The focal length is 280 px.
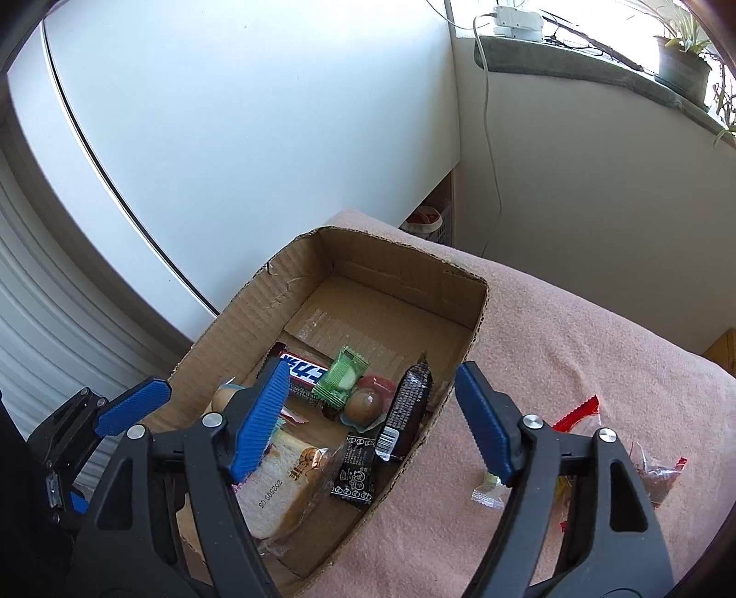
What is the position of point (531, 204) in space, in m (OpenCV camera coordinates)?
(0.378, -0.202, 0.559)

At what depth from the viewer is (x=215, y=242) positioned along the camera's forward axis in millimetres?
245

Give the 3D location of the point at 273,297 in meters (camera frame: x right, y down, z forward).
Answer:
(-0.085, 0.005, 0.242)

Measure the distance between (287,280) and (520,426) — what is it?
22.2 centimetres

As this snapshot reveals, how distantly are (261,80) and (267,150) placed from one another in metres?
0.076

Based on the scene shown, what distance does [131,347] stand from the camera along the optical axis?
0.989 ft

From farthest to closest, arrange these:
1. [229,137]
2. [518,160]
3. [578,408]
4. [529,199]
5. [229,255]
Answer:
[529,199] > [518,160] > [229,255] > [229,137] > [578,408]

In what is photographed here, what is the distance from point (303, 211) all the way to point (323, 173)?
0.054m

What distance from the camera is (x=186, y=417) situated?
188mm

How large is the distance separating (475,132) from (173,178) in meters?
0.595

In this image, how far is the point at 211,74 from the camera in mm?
162

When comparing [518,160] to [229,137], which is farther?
[518,160]

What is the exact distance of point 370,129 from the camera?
13.92 inches

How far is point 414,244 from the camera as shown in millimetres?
295

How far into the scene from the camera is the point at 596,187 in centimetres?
41.8

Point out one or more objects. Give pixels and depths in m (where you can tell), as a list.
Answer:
- small clear candy (487, 495)
- pink cloth (574, 359): 0.181 m
- white wall panel (252, 138): 0.230 m
- cardboard box (405, 262): 0.217 m

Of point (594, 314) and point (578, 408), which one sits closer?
point (578, 408)

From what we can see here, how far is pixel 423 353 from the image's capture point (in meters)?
0.215
